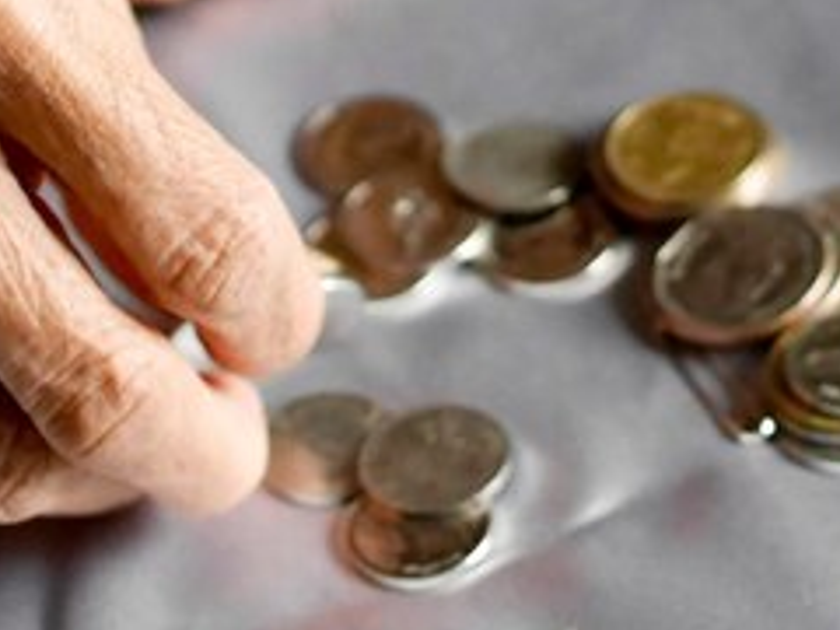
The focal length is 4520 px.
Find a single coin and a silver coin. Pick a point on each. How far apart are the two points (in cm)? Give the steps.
Single coin: pixel (684, 155), depth ≈ 61.6 cm
Silver coin: pixel (740, 274), depth ≈ 59.6 cm
Difference across the image ≈ 1.6 cm
Depth difference = 61.6 - 59.6 = 2.0 cm
Total distance = sqrt(difference across the image^2 + depth difference^2) = sqrt(1.6^2 + 2.0^2) = 2.6 cm
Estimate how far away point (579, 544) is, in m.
0.57
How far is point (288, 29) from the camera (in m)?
0.66
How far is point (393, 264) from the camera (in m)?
0.61
